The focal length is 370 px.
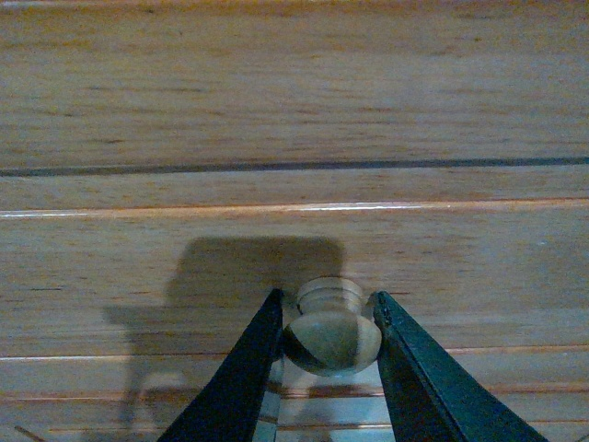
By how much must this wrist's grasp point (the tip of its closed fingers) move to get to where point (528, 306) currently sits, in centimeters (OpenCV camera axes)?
(6.1, 0.3, 0.7)

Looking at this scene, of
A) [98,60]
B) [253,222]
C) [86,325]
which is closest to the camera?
[98,60]

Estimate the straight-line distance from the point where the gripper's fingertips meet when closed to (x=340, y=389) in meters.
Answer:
0.073

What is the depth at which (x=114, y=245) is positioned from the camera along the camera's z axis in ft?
0.281

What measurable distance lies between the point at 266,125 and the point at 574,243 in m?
0.080

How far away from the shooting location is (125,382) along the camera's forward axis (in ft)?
0.483

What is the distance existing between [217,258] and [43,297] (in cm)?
5.4

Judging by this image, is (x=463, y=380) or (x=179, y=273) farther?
(x=179, y=273)

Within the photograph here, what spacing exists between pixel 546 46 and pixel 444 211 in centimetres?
3.5

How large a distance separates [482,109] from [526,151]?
0.014 meters

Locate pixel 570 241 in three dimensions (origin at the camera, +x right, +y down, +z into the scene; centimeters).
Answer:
(6.7, 0.4, 8.8)

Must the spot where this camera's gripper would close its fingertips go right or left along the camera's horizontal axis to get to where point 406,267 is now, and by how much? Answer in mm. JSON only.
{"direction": "right", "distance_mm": 20}

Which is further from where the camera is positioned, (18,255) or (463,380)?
(18,255)

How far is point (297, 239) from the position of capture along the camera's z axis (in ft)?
0.281

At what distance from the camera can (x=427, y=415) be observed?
68 mm

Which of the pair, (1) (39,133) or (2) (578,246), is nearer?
(1) (39,133)

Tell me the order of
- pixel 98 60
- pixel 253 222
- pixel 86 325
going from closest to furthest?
pixel 98 60 → pixel 253 222 → pixel 86 325

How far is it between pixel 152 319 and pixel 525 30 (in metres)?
0.112

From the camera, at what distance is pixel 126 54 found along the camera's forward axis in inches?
2.27

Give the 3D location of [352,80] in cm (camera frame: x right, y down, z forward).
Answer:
(1.0, -2.4, 6.1)

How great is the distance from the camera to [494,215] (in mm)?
82

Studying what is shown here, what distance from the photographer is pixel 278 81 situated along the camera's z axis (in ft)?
0.199

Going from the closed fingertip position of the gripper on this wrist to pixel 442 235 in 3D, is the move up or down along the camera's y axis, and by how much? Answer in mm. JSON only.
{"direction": "up", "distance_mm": 19}

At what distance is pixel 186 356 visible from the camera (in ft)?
0.426

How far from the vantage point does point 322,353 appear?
0.084 meters

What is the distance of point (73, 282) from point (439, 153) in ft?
0.310

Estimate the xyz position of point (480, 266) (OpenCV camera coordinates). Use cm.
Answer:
(4.8, 1.0, 9.5)
